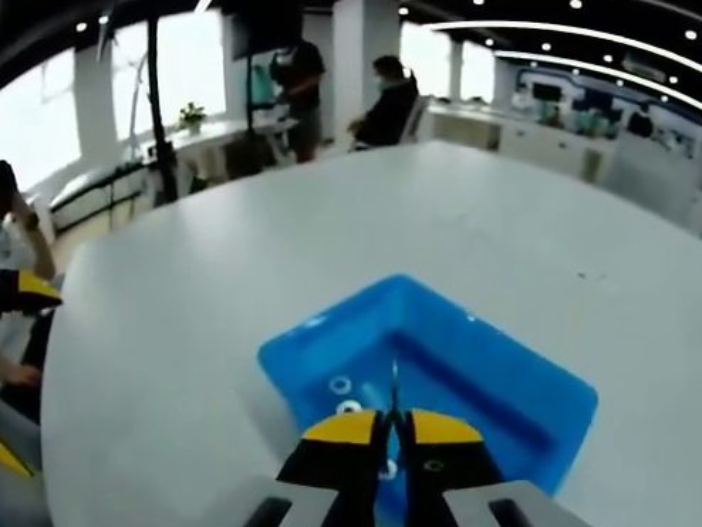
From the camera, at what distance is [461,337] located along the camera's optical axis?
0.189 metres

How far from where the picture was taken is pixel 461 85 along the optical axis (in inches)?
186.69

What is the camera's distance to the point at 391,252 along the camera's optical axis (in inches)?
14.10

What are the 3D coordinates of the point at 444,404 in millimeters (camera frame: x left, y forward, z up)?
(-61, 182, -96)

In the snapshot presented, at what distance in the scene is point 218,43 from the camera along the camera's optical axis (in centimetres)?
299.7

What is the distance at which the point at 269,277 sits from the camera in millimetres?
326

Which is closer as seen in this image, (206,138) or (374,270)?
(374,270)

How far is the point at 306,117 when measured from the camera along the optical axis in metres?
2.288

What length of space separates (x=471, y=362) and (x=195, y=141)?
2141 millimetres

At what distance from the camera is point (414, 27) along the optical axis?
3.821 m

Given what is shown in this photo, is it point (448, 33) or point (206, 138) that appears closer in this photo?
point (206, 138)

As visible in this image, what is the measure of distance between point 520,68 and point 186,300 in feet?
20.832

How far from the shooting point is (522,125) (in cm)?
202.5

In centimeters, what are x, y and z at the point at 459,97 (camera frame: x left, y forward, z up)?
(-199.1, 486.5, 321.5)

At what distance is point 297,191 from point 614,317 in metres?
0.550

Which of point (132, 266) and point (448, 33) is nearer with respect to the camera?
point (132, 266)

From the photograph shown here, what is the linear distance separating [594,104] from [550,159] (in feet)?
10.460

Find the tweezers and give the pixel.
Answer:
(394,389)
